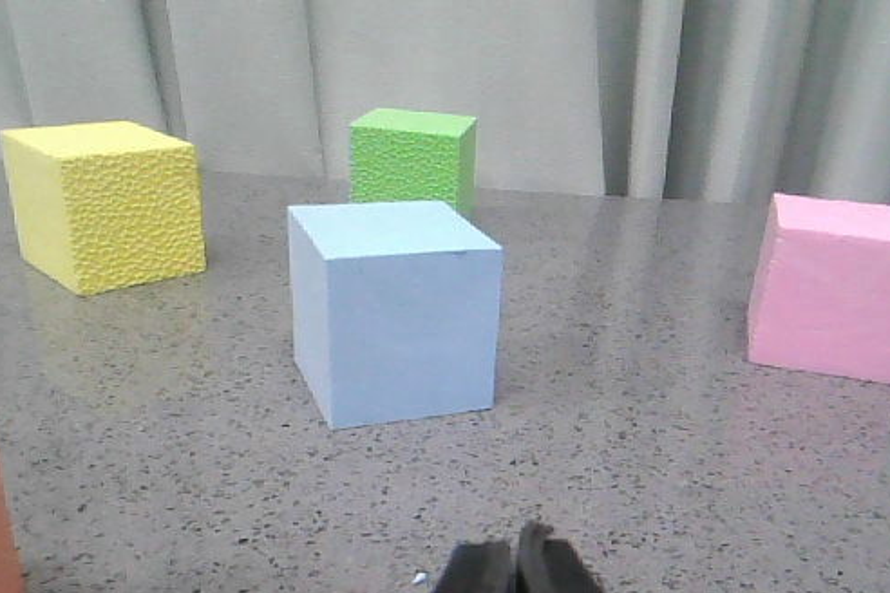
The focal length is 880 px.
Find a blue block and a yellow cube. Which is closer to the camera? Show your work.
Blue block: pixel (395, 281), depth ≈ 28.5 cm
Yellow cube: pixel (105, 194), depth ≈ 37.8 cm
Comparison: 28.5 < 37.8
Answer: blue block
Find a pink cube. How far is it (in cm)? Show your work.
Location: (845, 275)
Edges: (832, 373), (858, 203)
Span in pixels = √((858 - 832)² + (373 - 203)²) = 172 px
True span ≈ 7.5 cm
Distance = focal length · true span / span in pixels = 880 · 7.5 / 172 = 38.4 cm
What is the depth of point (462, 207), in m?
0.50
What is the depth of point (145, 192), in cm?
39.0
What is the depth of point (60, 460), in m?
0.27
